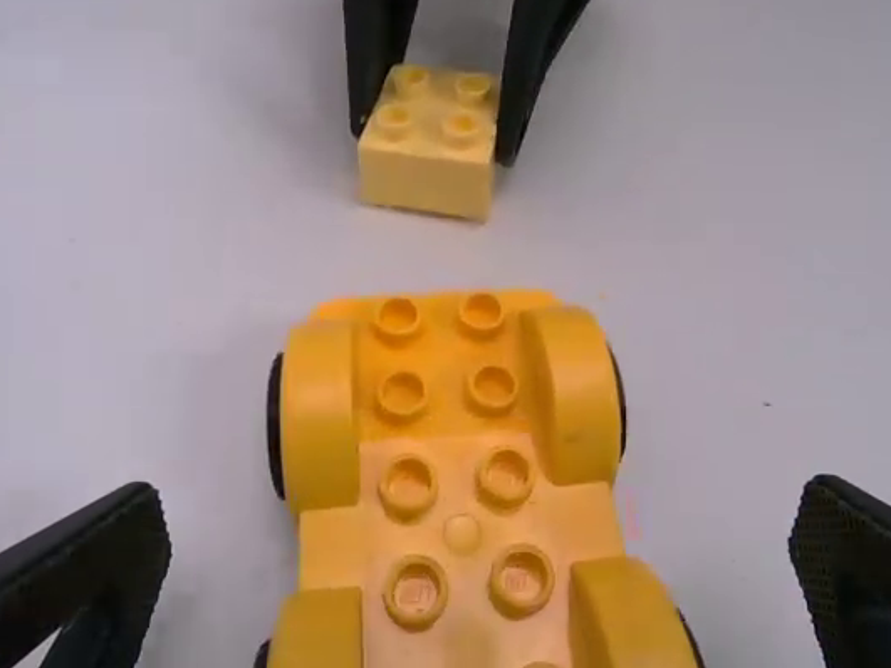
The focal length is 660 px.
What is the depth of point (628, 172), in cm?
19.1
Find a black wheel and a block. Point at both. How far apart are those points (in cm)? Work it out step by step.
Black wheel: pixel (276, 447), depth ≈ 11.2 cm
Block: pixel (425, 146), depth ≈ 15.8 cm
Offset across the image ≈ 6.4 cm
Depth offset = 15.8 − 11.2 = 4.6 cm
Straight-line distance = √(offset across the image² + depth offset²) = √(6.4² + 4.6²) = 7.9 cm
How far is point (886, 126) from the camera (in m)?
0.214
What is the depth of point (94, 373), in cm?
13.9
